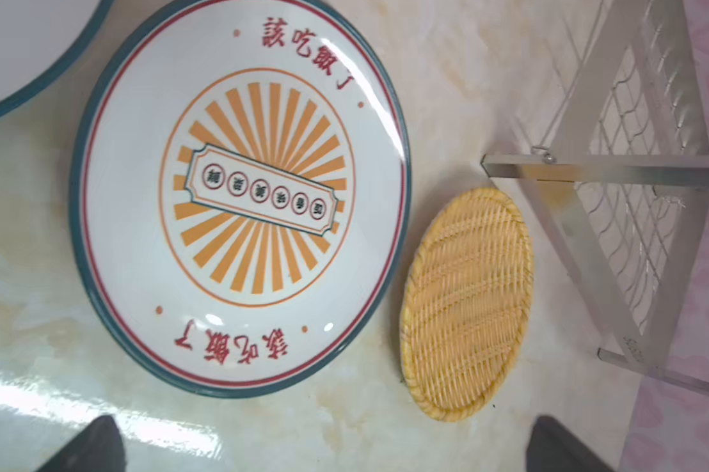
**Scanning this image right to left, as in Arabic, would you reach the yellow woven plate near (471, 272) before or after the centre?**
before

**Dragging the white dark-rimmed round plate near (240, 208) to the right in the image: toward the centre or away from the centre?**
toward the centre

